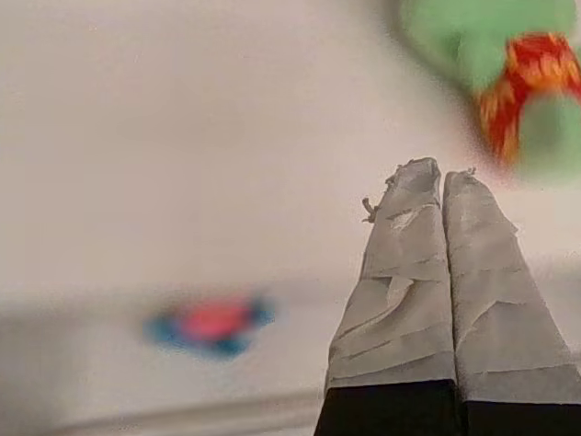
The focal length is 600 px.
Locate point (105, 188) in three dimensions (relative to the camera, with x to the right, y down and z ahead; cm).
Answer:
(-9.7, -1.6, 33.8)

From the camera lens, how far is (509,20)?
355 millimetres

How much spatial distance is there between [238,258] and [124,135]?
0.10m

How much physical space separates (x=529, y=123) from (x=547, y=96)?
1.9 centimetres

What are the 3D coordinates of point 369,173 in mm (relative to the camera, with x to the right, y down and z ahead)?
(50, -28, 369)

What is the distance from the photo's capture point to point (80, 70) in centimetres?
36.8

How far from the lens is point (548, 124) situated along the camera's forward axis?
322 mm

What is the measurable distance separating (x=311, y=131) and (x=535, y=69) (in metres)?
0.14

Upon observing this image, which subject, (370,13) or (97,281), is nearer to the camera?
(97,281)

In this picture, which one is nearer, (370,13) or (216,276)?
(216,276)

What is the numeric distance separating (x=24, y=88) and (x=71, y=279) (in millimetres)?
118

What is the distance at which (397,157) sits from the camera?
378mm

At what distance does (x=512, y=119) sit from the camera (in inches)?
13.39

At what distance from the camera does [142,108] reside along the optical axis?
36.4cm

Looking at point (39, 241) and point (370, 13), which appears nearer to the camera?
point (39, 241)

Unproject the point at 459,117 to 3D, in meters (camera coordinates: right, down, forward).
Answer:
(0.117, -0.070, 0.399)

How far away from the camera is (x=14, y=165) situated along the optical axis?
1.100ft

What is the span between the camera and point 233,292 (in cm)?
32.1

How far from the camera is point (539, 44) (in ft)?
1.14

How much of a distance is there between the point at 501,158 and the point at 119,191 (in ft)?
0.75

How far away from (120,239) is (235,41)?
6.09 inches
